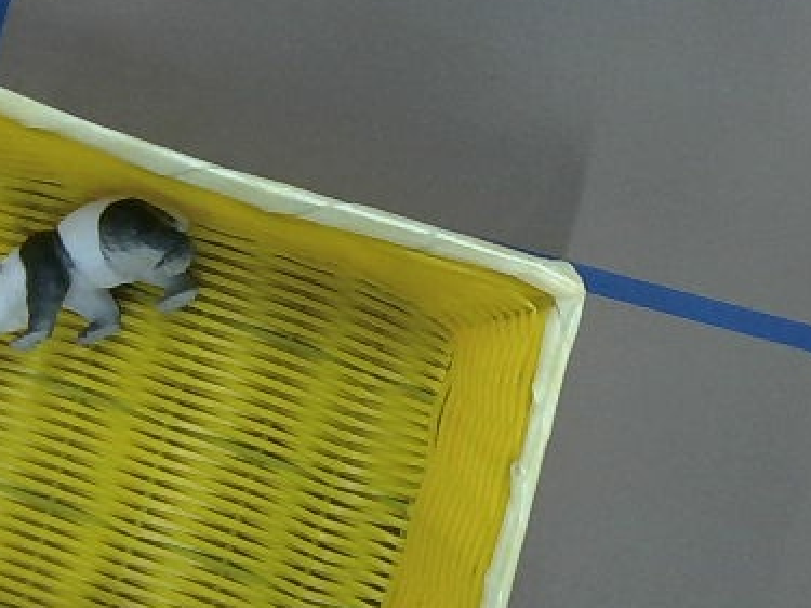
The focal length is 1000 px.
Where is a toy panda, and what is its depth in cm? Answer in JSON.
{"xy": [113, 243], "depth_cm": 35.8}
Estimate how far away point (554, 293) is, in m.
0.32
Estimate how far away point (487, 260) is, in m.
0.32
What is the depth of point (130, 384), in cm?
38.8
